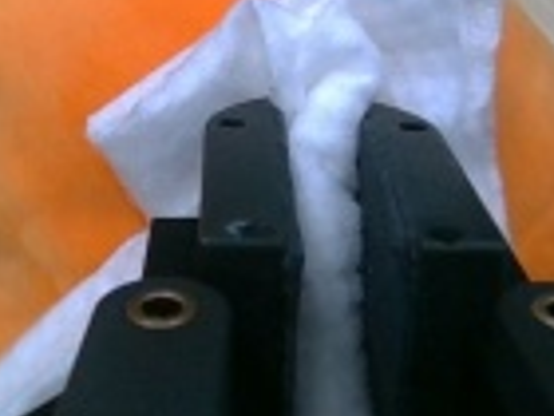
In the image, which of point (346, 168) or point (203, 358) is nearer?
point (203, 358)

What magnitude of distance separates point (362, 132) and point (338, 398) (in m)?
0.029

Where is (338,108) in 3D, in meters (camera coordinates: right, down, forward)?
(0.007, -0.012, 0.101)

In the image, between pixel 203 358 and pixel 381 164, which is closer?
pixel 203 358

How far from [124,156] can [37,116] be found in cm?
1.4

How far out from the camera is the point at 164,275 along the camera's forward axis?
80 mm

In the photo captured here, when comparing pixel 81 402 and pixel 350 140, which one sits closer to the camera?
pixel 81 402

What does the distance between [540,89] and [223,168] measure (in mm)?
62

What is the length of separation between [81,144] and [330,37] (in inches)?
1.34

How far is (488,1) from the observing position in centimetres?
12.4

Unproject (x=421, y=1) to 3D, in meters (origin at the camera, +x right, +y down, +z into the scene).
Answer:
(0.020, -0.028, 0.116)

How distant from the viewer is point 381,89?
11.0 cm

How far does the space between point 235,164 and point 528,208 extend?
0.053 metres

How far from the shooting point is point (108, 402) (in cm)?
5.9

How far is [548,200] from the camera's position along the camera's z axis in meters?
0.121

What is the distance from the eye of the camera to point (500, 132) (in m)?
0.120

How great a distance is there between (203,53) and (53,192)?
0.025 m

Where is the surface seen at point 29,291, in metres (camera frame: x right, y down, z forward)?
(-0.030, 0.010, 0.105)

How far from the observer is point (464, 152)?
112mm

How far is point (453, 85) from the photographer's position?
0.116m

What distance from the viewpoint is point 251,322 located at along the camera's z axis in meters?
0.074
